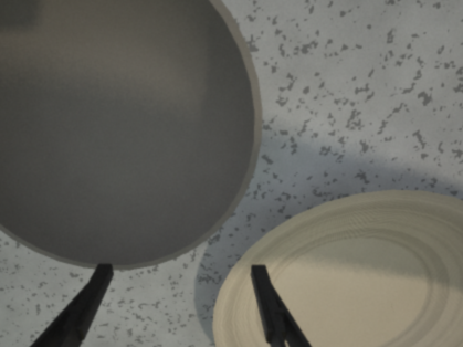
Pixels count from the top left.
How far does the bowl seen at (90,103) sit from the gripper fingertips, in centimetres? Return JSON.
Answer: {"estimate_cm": 9.9}
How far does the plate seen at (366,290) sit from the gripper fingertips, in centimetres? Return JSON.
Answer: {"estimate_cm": 14.6}
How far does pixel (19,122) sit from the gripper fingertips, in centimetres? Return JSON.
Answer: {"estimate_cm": 11.0}
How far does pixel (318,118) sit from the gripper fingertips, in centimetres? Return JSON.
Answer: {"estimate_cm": 10.9}
